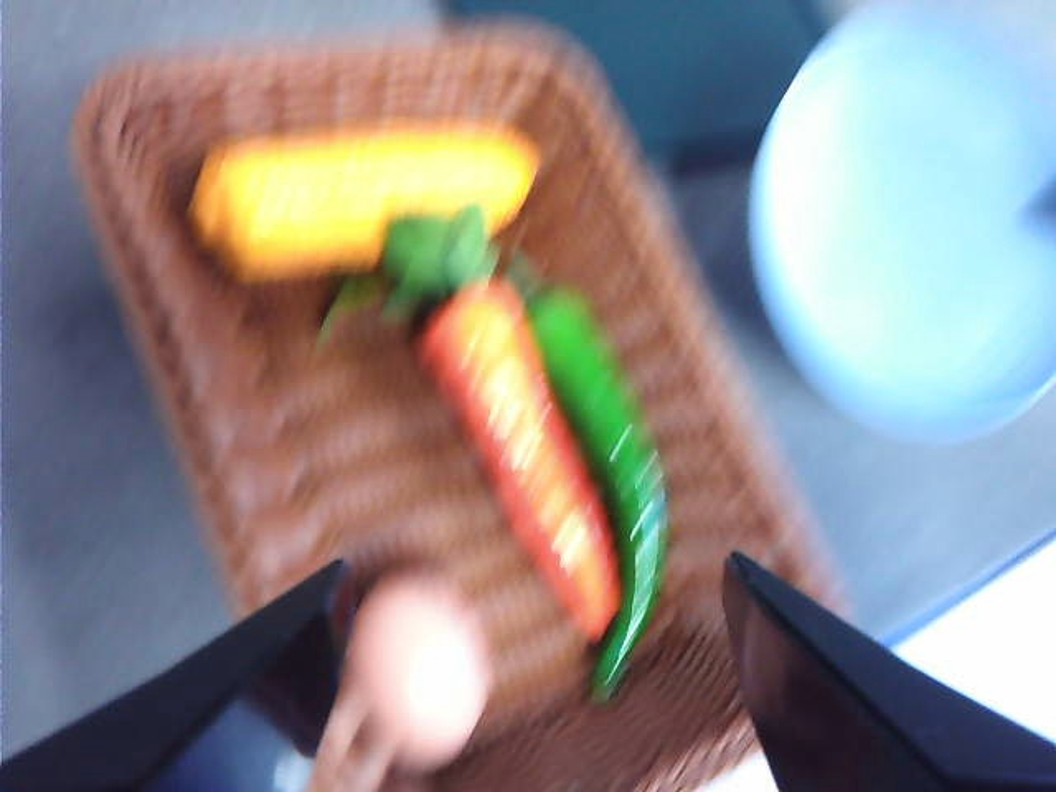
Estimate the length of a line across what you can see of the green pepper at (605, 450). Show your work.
Actual size ~ 14.6 cm
Opposite edges: (579, 297), (637, 640)
Size in pixels = sqrt((637 - 579)**2 + (640 - 297)**2) = 348 px
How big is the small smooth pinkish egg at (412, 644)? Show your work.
Actual size ~ 6.2 cm
Opposite edges: (384, 579), (458, 752)
Size in pixels = sqrt((458 - 384)**2 + (752 - 579)**2) = 188 px
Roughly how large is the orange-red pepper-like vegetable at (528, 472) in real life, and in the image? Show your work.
Actual size ~ 14.5 cm
Opposite edges: (458, 293), (594, 638)
Size in pixels = sqrt((594 - 458)**2 + (638 - 293)**2) = 371 px
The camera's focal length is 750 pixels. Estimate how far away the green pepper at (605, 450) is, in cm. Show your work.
Distance = focal length * actual size / size in pixels = 750 * 14.6 / 348 = 31.5 cm
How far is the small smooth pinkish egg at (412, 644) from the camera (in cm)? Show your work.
Distance = focal length * actual size / size in pixels = 750 * 6.2 / 188 = 24.7 cm
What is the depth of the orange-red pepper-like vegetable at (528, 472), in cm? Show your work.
Distance = focal length * actual size / size in pixels = 750 * 14.5 / 371 = 29.3 cm
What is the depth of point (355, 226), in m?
0.270
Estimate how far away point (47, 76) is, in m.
0.297
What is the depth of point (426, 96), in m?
0.303
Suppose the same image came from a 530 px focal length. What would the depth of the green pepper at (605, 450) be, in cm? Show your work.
Distance = focal length * actual size / size in pixels = 530 * 14.6 / 348 = 22.2 cm
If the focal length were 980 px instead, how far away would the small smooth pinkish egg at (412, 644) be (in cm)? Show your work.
Distance = focal length * actual size / size in pixels = 980 * 6.2 / 188 = 32.3 cm
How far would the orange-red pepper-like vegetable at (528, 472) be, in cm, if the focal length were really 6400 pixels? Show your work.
Distance = focal length * actual size / size in pixels = 6400 * 14.5 / 371 = 250.1 cm
